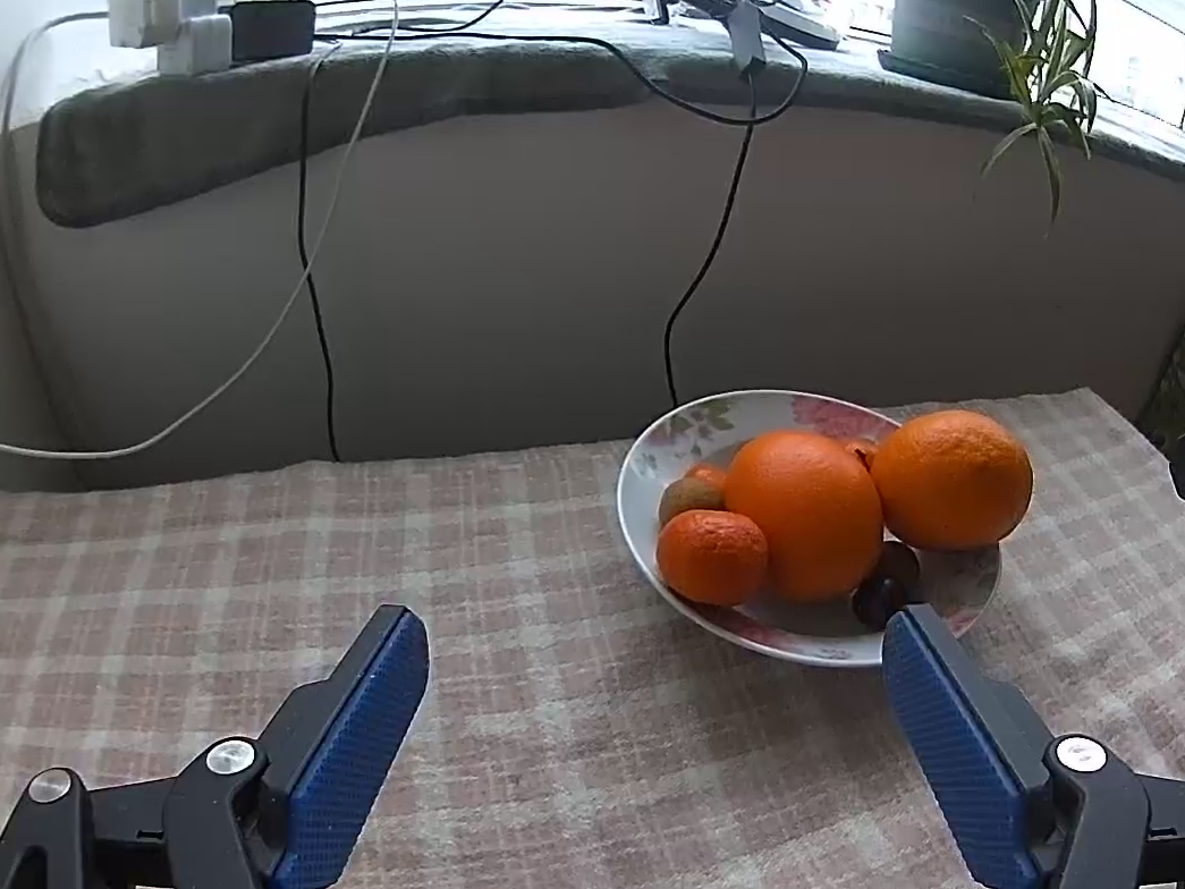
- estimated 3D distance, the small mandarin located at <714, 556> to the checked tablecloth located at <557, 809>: 10.6cm
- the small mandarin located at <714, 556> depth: 24.1cm
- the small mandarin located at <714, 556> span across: 4.1cm
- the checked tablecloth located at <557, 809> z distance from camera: 21.4cm
